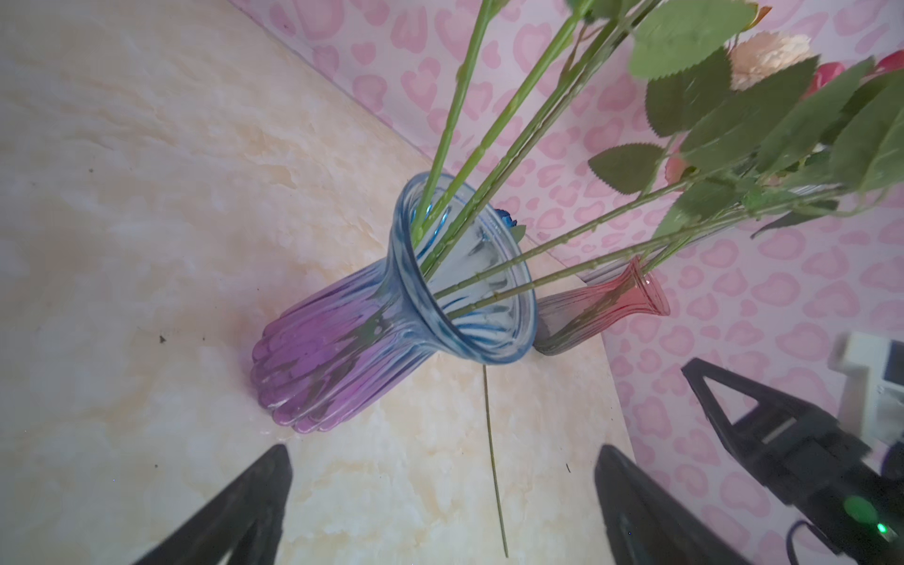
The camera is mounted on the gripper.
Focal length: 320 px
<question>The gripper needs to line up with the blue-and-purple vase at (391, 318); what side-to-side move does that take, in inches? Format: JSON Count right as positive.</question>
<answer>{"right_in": -0.9}</answer>
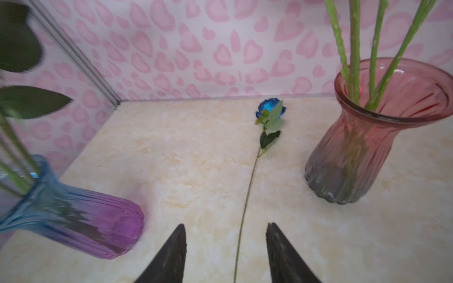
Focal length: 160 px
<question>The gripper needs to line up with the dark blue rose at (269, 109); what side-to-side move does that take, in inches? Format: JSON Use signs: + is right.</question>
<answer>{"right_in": 4.7}</answer>
